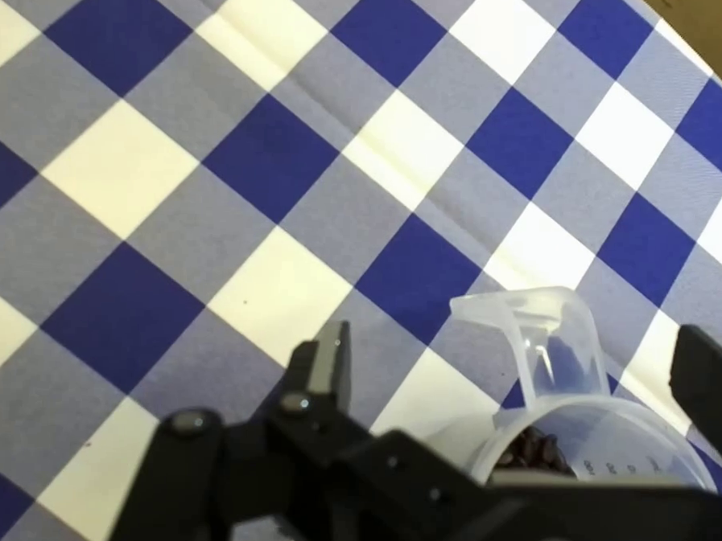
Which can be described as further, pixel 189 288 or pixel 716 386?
pixel 189 288

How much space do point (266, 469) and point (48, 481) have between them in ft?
0.476

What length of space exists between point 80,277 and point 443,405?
0.153 metres

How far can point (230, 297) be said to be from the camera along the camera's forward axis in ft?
0.795

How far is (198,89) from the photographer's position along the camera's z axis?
26.0 cm

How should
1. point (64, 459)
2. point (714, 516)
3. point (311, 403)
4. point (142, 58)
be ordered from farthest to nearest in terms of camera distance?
1. point (142, 58)
2. point (64, 459)
3. point (311, 403)
4. point (714, 516)

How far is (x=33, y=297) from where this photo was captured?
0.754ft

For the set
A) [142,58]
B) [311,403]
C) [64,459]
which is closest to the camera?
[311,403]

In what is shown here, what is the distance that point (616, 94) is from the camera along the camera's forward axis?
11.81 inches

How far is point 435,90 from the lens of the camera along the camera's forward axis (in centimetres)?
28.1

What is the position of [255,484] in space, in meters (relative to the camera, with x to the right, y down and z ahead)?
(-0.020, 0.040, 0.112)

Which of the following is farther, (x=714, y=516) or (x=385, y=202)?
(x=385, y=202)

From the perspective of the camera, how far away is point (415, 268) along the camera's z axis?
0.849ft

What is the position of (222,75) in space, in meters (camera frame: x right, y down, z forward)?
(-0.060, -0.085, 0.263)

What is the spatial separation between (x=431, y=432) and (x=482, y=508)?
167 millimetres

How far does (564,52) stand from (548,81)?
0.021 metres

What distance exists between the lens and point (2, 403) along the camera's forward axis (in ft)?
0.721

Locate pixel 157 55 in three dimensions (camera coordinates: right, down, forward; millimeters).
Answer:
(-87, -92, 260)

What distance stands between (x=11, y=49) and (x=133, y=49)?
0.046 metres

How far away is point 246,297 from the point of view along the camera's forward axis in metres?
0.243

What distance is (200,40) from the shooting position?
0.870 ft

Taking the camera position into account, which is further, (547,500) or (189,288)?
(189,288)

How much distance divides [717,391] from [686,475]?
0.179 ft
